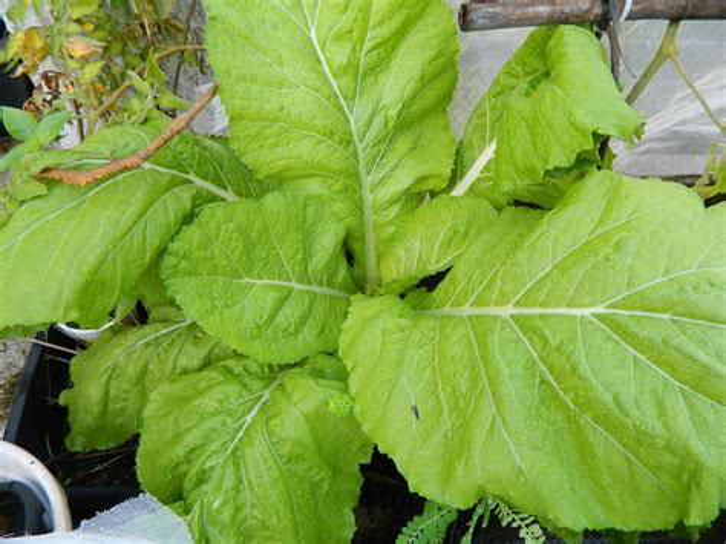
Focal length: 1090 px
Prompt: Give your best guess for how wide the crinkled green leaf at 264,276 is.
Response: Approximately 165 mm

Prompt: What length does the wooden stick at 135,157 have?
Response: Approximately 184 mm

